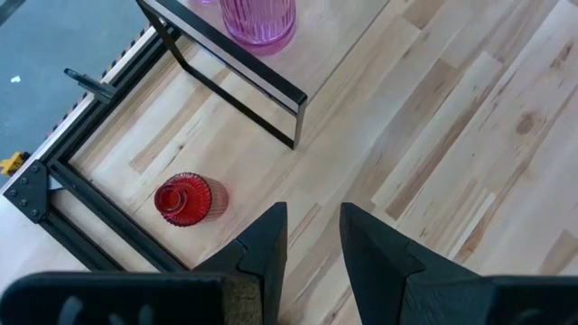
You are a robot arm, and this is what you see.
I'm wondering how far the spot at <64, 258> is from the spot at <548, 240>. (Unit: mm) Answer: 648
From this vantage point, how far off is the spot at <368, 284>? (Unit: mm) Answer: 79
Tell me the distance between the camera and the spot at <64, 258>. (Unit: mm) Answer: 386
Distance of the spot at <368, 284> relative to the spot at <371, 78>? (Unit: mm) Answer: 387
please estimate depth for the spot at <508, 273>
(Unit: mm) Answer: 382
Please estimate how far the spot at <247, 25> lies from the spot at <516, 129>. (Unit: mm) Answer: 401
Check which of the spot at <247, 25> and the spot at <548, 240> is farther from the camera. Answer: spot at <548, 240>
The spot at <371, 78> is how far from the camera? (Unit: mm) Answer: 420
